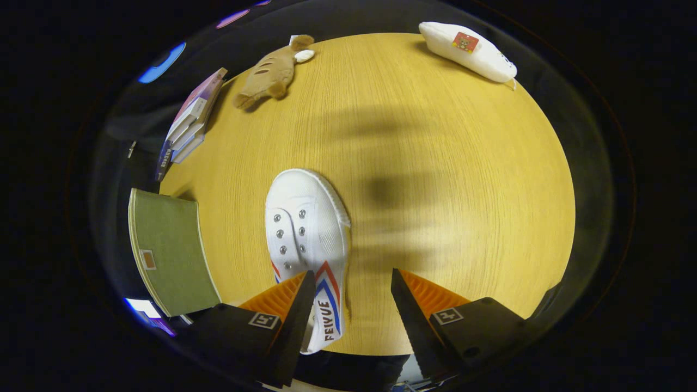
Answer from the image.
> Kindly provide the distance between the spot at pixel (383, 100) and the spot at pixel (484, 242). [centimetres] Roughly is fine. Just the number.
24
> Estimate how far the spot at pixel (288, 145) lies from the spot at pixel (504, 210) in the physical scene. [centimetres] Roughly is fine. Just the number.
29
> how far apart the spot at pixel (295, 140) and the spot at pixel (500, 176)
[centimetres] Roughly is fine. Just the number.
27
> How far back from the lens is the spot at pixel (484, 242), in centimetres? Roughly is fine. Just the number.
15
